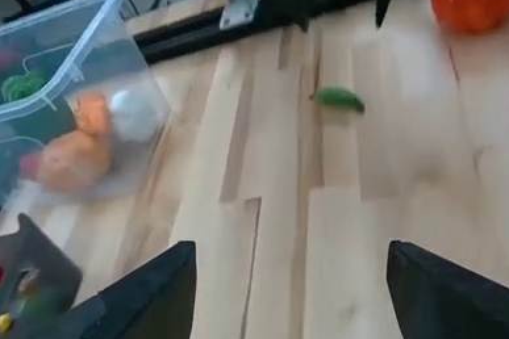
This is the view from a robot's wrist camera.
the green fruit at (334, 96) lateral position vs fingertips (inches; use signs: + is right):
3
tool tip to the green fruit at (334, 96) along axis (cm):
33
